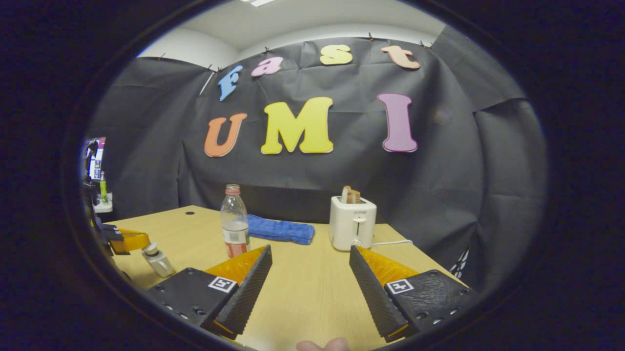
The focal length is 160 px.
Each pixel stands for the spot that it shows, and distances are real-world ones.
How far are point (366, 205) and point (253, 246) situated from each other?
0.391m

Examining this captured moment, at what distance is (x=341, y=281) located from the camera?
28.7 cm

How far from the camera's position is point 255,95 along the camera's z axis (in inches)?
32.37

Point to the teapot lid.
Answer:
(157,258)

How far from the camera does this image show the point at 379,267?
96mm

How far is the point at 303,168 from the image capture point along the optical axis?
0.692 metres

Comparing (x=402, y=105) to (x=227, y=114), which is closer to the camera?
(x=402, y=105)

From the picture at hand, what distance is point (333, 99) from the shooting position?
0.671 meters

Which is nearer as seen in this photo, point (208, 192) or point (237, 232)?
point (237, 232)

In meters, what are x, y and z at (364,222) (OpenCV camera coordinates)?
(0.145, 0.136, 0.409)

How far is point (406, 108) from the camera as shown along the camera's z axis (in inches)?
21.20

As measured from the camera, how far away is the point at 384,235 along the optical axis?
536 mm

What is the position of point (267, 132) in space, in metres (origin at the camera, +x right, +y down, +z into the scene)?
(-0.235, -0.274, 0.756)

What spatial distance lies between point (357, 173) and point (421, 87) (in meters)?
0.627

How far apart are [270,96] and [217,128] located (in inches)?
17.56

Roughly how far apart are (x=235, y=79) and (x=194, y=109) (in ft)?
1.717

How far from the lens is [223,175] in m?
0.811

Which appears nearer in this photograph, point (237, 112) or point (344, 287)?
point (344, 287)
